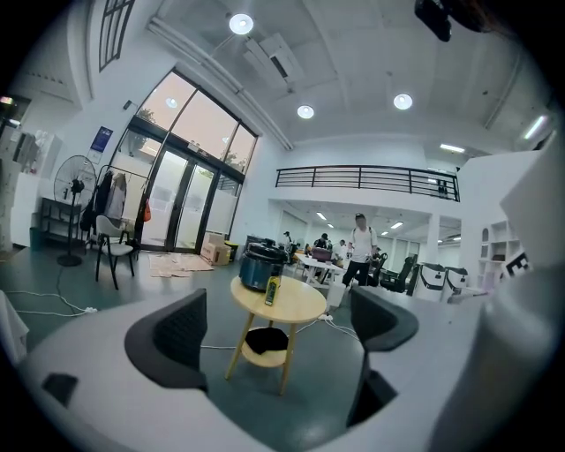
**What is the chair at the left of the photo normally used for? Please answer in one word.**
Sitting

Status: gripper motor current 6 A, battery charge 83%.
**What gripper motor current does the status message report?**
The reported gripper motor current is 6 A.

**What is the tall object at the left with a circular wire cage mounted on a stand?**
It is a standing electric fan.

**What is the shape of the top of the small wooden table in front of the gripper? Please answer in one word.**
Round

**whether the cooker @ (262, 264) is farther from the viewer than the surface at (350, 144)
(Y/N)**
N

